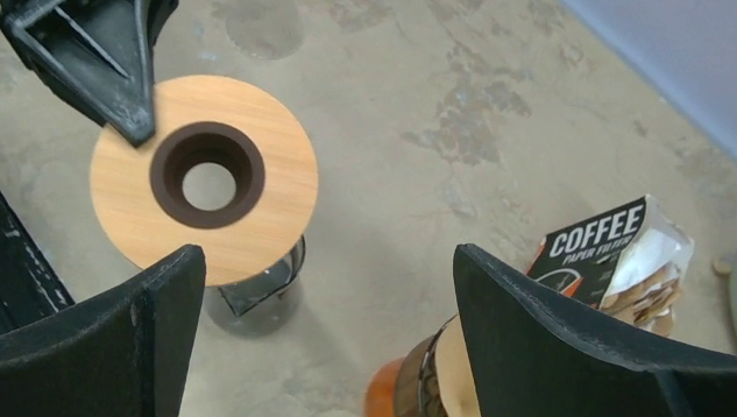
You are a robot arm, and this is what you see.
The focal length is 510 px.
If you measured from the camera, would the spot at <632, 294> or the spot at <222, 211> be closer?

the spot at <222, 211>

What is the distance between the camera and the spot at <673, 158> (centimeters)? A rough figure will do.

65 centimetres

If you measured straight from the spot at <240, 122> to the spot at <13, 22> with a ruler, what would you get (centimeters)? A rough figure will do.

12 centimetres

The spot at <632, 294> to the spot at <142, 59>, how far (centimeters)? A rough figure will do.

38 centimetres

Distance of the spot at <212, 414> from the lens (centimeters)? A rough figure will do.

42 centimetres

What's the depth to the spot at <13, 22> (centimeters)? A rough figure will do.

23 centimetres

How far from the camera would you say the spot at <240, 122> is (centimeters)? A rough figure will do.

28 centimetres

